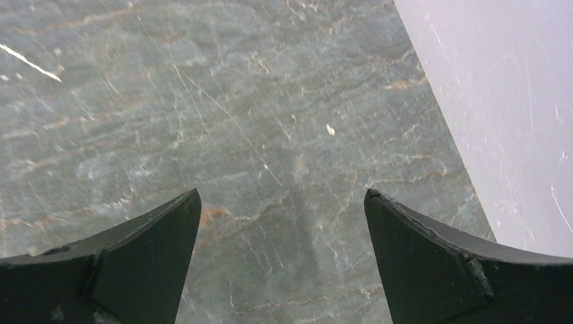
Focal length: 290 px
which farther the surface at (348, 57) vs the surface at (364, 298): The surface at (348, 57).
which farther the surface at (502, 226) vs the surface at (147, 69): The surface at (502, 226).
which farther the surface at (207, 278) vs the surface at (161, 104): The surface at (161, 104).
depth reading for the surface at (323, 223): 21.7cm.
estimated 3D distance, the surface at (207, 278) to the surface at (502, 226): 28.0cm.
